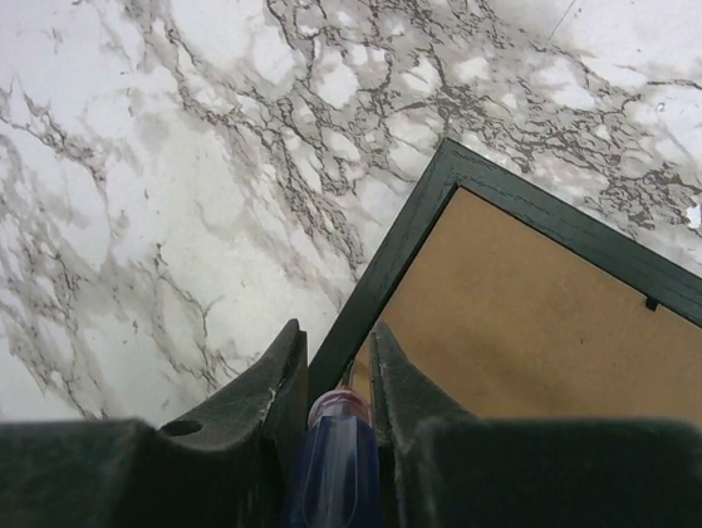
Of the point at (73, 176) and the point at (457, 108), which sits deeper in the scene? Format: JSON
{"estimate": "point at (73, 176)"}
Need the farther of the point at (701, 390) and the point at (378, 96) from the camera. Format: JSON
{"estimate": "point at (378, 96)"}
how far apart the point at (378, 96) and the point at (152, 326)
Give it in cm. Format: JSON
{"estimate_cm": 19.3}
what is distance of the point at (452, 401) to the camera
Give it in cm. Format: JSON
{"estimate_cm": 8.7}
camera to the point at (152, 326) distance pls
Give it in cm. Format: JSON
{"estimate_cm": 30.7}
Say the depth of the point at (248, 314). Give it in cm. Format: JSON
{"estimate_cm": 27.7}
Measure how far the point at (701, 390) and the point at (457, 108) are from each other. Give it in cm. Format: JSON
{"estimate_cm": 15.3}
